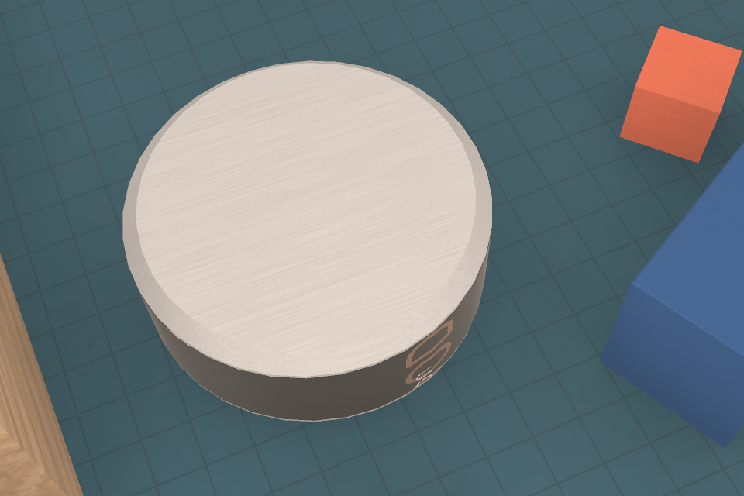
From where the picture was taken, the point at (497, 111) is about 29.1 centimeters away.
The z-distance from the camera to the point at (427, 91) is 29.5 centimeters.
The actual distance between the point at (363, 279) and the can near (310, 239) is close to 1.6 centimeters.
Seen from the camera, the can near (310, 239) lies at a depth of 23.2 centimeters.
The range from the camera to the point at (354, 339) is 21.9 centimeters.
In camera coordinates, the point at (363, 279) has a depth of 22.6 centimeters.
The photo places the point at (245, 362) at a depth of 22.1 centimeters.
